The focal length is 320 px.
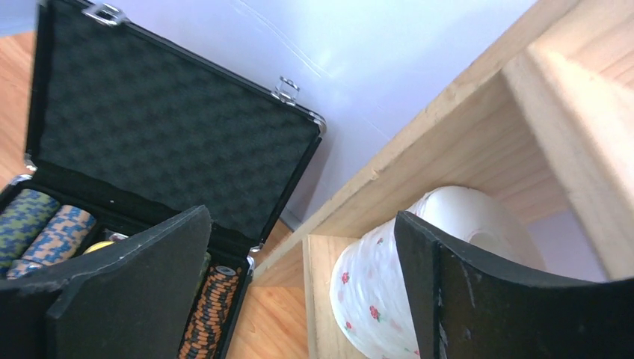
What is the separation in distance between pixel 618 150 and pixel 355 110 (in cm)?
28.2

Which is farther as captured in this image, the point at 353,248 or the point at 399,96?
the point at 399,96

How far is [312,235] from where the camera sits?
287 millimetres

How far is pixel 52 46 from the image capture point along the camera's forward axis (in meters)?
0.32

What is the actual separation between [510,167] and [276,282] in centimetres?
33.4

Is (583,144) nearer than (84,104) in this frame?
Yes

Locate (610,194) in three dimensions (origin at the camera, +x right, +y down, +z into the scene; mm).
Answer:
(90, 5, 96)

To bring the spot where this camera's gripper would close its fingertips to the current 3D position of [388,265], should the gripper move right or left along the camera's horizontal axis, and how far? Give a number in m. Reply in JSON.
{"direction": "right", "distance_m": 0.054}

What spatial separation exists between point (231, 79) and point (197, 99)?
0.05 m

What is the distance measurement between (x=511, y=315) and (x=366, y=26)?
0.31m

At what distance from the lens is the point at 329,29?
33.7 centimetres

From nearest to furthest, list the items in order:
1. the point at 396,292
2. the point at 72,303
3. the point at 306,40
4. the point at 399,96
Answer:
the point at 72,303, the point at 396,292, the point at 399,96, the point at 306,40

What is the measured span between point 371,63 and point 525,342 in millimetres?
310

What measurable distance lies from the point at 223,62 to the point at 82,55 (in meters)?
0.17

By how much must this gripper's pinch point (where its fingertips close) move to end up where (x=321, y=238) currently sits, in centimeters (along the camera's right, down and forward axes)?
(1.3, 3.6, 14.0)

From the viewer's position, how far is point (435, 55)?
29.3 cm

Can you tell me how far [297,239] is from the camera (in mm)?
307

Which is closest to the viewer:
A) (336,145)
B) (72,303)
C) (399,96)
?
(72,303)

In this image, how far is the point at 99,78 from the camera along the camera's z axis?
33.5 centimetres

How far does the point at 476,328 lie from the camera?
0.247 feet

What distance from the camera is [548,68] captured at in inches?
4.70

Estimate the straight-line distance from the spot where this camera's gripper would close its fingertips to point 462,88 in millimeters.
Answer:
98

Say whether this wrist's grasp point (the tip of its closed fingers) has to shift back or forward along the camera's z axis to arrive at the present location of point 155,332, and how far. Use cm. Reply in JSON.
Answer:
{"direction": "back", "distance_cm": 4.9}

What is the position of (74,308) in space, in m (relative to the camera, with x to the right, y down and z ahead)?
(-0.050, 0.027, 0.066)

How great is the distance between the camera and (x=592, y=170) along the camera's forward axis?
100 mm

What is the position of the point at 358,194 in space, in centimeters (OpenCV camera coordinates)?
(3.2, 1.2, 22.7)
